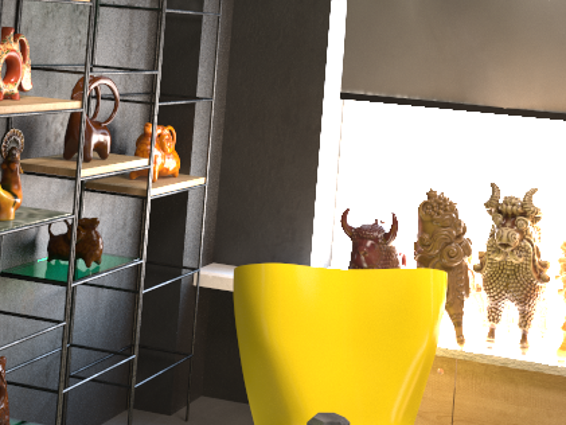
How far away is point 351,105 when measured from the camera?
16.9 ft

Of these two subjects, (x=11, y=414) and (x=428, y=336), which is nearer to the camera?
(x=428, y=336)

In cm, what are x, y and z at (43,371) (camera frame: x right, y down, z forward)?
(-83, 54, 437)

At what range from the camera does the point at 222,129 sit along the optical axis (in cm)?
508

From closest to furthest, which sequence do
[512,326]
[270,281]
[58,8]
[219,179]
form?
1. [270,281]
2. [58,8]
3. [512,326]
4. [219,179]

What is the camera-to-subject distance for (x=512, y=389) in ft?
13.6

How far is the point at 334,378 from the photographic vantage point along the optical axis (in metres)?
3.58

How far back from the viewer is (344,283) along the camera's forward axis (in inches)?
143

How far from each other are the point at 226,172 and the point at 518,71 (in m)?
1.32

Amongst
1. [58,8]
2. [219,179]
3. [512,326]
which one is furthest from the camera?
[219,179]

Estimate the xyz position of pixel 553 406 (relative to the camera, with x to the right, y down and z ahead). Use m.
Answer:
(0.91, 0.64, 4.11)

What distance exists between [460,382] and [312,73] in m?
1.43

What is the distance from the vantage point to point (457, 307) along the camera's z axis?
4.17m

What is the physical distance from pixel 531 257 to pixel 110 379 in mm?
1769

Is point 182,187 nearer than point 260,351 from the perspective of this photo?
No

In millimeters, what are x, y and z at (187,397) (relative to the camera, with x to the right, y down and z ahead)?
(-370, 712, 4908)

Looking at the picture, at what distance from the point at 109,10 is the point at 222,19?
0.65 m

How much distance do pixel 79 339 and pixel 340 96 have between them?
138 cm

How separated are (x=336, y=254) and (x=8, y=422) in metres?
1.87

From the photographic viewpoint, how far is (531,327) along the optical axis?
4.16 m

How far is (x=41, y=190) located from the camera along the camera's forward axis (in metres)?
4.16

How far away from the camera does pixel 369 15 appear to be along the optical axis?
4.79 meters

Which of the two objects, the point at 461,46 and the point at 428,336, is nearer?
the point at 428,336
